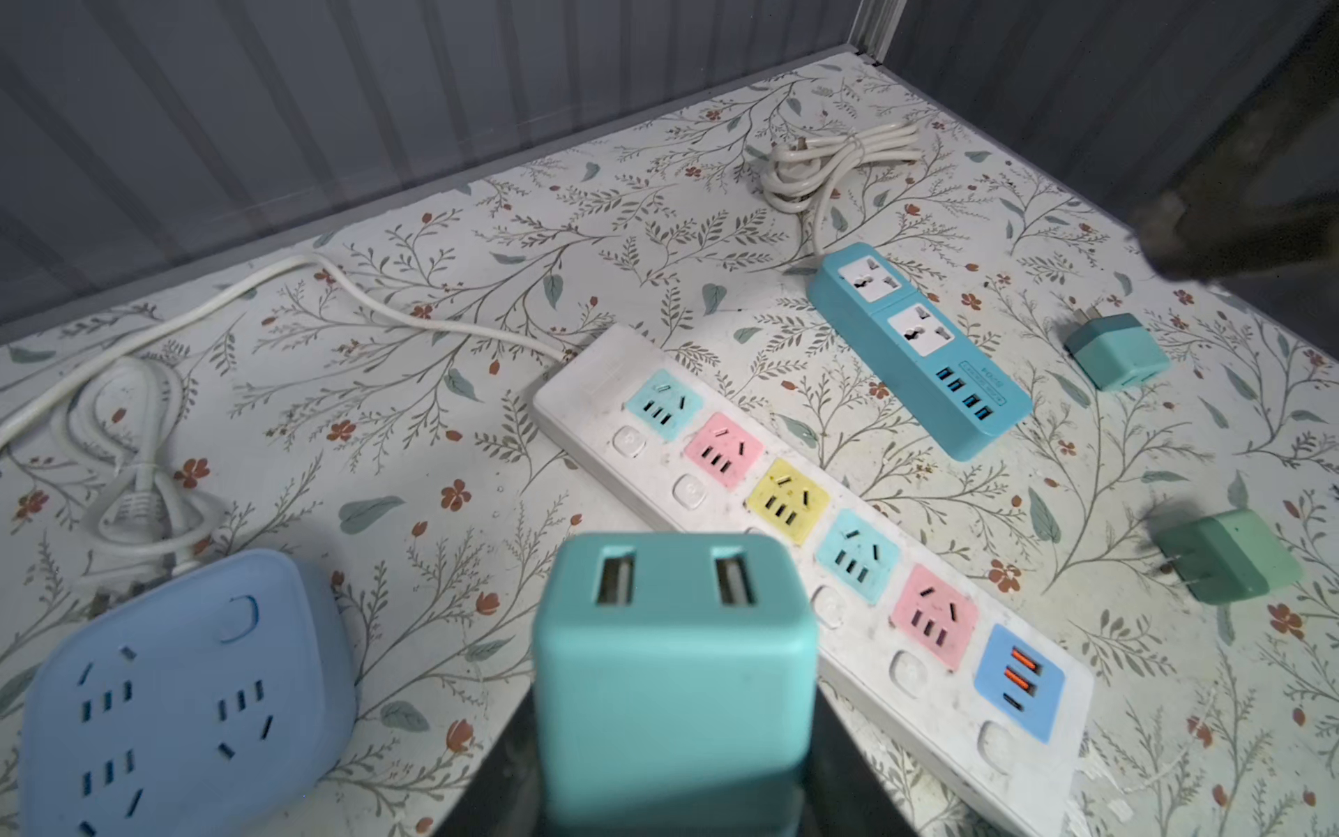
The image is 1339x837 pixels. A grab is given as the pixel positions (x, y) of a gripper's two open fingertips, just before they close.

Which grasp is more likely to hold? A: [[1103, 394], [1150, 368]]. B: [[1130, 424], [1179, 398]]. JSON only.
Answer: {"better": "A", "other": "misses"}

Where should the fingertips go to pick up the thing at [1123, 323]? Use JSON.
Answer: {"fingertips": [[1065, 322], [1145, 402]]}

